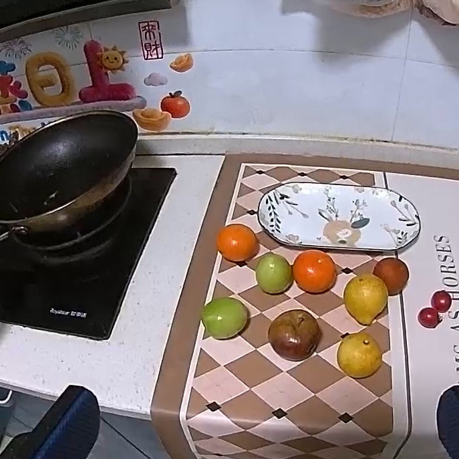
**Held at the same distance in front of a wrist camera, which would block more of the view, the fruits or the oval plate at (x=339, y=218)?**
the oval plate

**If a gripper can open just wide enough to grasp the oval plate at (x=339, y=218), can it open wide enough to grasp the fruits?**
yes

